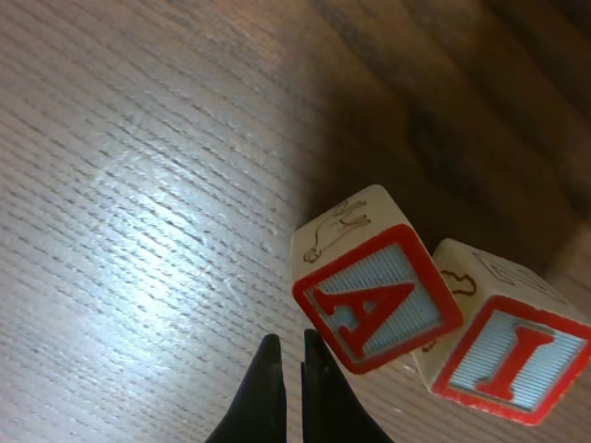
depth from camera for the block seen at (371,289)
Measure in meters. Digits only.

0.08

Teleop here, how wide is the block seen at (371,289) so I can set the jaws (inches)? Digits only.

1

